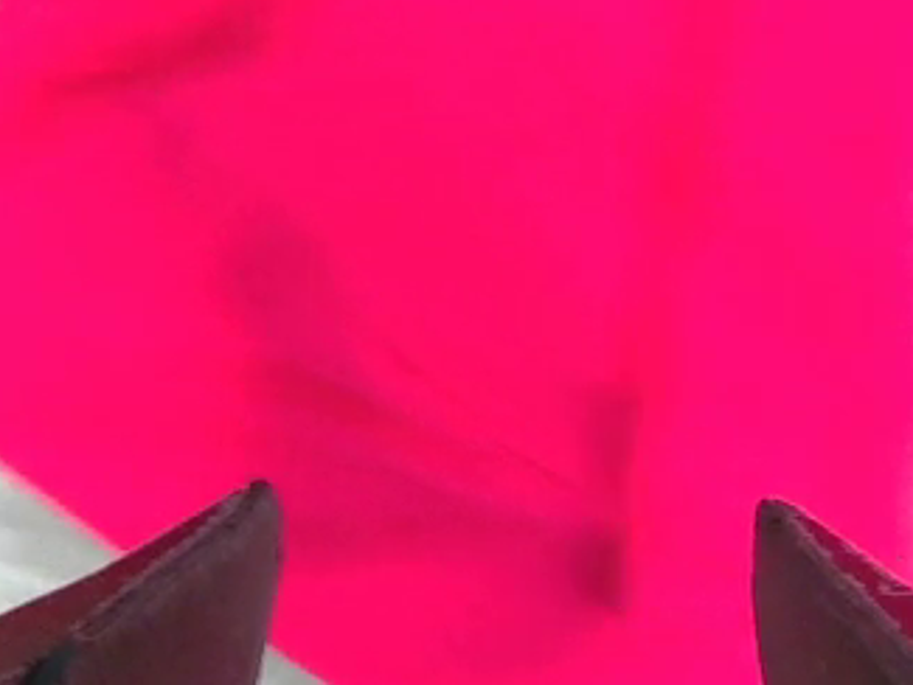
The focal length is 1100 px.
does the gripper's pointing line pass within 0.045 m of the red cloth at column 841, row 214 no
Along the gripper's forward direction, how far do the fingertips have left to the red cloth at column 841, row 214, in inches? 3.4
